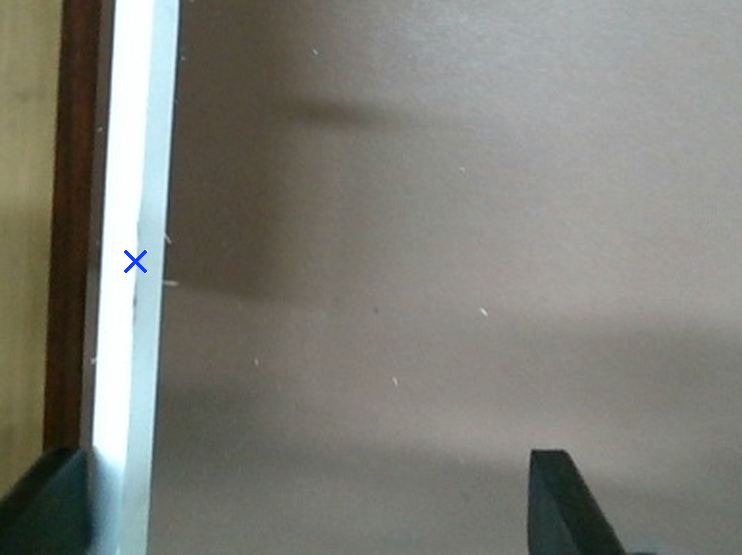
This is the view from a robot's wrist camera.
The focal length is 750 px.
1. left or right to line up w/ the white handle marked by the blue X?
Left
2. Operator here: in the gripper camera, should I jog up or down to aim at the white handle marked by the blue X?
Up
